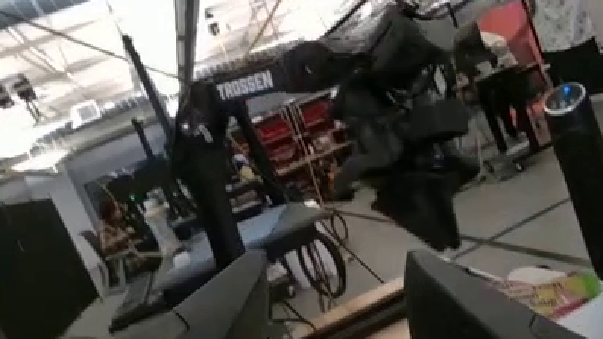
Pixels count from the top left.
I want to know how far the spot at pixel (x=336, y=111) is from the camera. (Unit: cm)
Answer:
54.6 cm
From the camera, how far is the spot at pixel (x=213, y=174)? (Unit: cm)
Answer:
71.0 cm
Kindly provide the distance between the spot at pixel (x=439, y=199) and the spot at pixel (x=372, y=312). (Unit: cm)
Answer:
46.2 cm
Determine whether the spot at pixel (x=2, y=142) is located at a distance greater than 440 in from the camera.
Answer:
no
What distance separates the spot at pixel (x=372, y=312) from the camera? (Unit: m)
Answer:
0.898 m
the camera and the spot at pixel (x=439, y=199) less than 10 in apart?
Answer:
no
